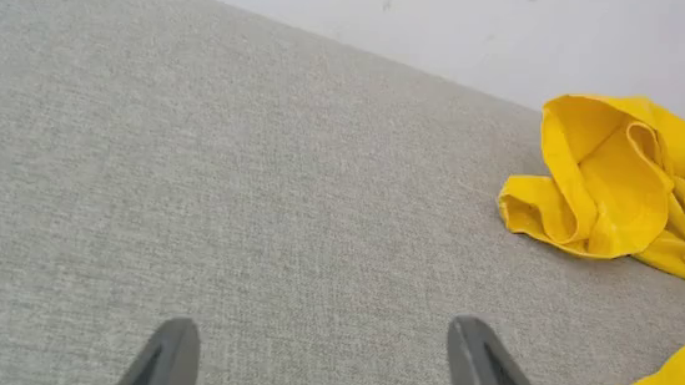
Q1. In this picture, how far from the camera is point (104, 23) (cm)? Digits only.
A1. 31.6

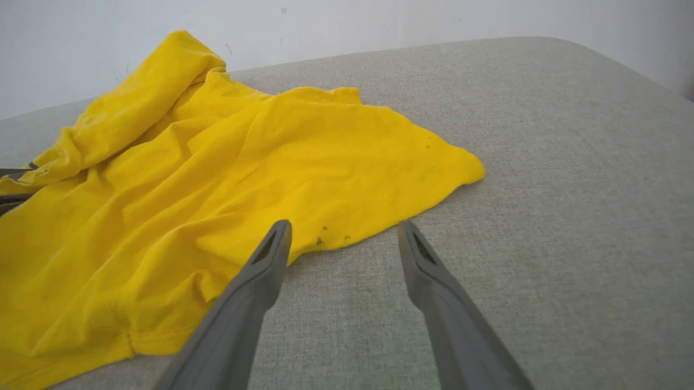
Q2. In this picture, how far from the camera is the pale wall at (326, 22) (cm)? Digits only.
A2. 47.7

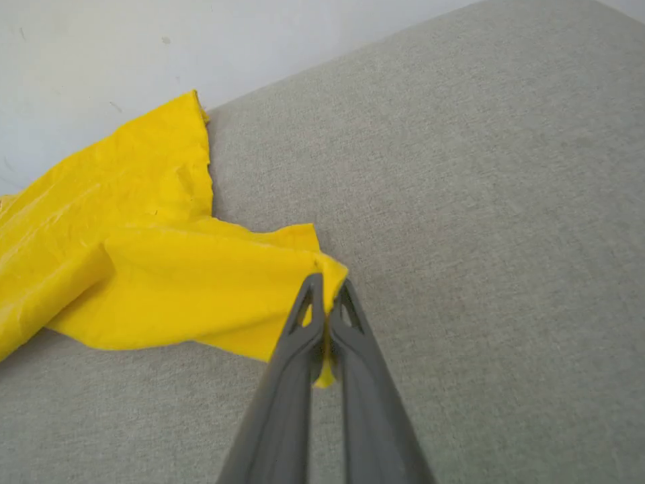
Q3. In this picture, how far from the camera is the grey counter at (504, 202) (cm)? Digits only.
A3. 17.5

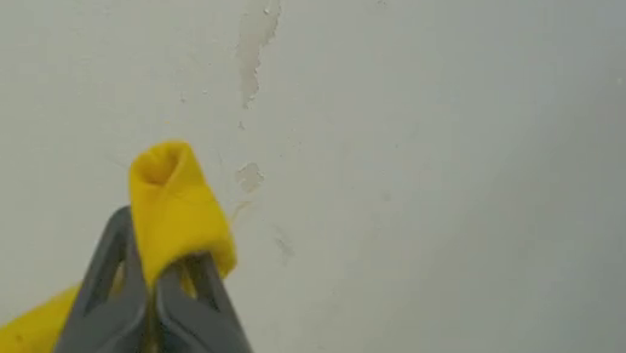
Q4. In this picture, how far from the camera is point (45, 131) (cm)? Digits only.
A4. 25.9

